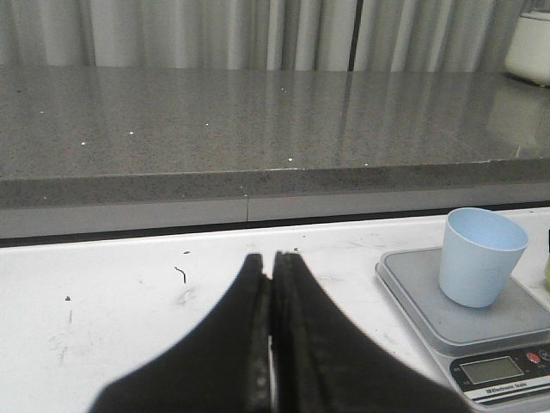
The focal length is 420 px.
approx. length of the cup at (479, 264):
4.0 inches
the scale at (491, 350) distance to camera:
16.2 inches
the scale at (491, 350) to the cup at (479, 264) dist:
3.3 inches
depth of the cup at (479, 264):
16.0 inches
